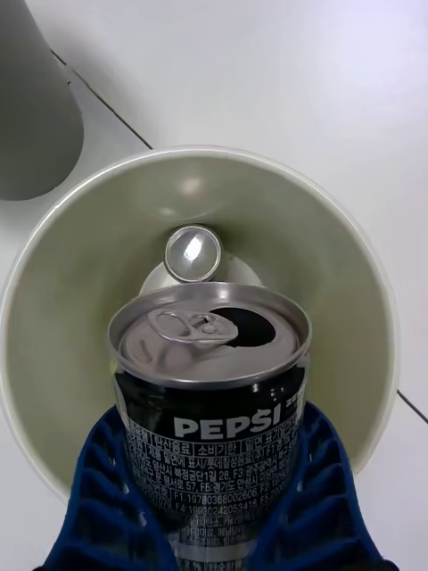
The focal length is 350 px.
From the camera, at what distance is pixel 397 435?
1.273 feet

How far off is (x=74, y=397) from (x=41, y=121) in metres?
0.23

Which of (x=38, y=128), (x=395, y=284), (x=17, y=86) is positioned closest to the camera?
(x=17, y=86)

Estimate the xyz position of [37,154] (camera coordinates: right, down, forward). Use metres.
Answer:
(-0.162, -0.124, 0.324)

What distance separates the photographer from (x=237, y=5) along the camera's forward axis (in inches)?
16.14

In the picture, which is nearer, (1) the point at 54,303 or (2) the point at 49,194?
(1) the point at 54,303

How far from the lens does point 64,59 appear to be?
16.04 inches

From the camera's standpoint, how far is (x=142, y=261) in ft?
1.11

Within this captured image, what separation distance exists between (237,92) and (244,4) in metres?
0.11

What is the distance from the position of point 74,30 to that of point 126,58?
69 mm

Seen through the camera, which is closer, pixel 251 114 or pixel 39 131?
pixel 39 131

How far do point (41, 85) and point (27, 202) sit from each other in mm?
162

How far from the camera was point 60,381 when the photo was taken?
0.729 ft

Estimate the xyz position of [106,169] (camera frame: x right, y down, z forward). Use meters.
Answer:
(-0.055, -0.062, 0.185)

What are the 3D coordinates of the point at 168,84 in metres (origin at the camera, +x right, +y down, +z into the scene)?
(-0.048, -0.239, 0.408)

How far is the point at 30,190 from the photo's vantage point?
1.249 ft

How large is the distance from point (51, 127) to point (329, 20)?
0.35m

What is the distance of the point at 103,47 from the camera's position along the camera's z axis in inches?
16.01

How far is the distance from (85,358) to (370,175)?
1.194 feet

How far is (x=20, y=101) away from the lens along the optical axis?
0.26 metres

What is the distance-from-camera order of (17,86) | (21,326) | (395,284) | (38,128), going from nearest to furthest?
(21,326) < (17,86) < (38,128) < (395,284)

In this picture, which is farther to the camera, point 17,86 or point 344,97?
point 344,97

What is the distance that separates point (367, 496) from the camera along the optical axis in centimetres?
38.2
